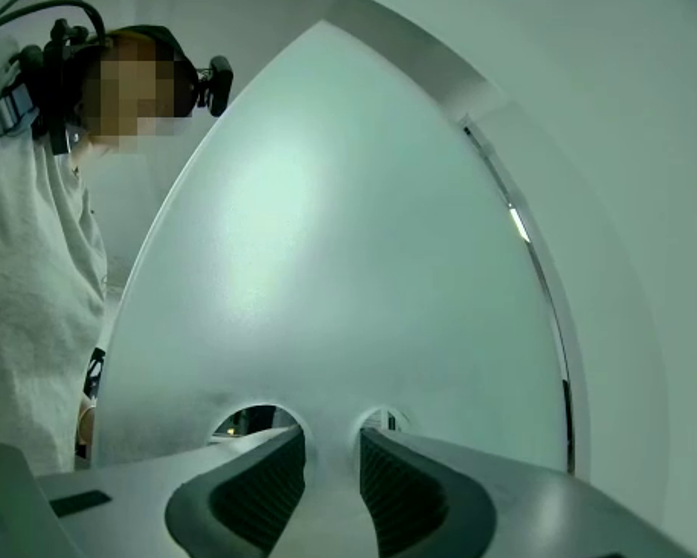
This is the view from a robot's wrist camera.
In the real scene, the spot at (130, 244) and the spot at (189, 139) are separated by 244 centimeters, point to point.
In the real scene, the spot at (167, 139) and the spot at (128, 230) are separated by 191 centimeters, point to point.
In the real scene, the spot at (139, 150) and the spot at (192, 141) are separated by 64 centimeters, point to point.
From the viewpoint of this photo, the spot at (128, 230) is 278 centimeters away.
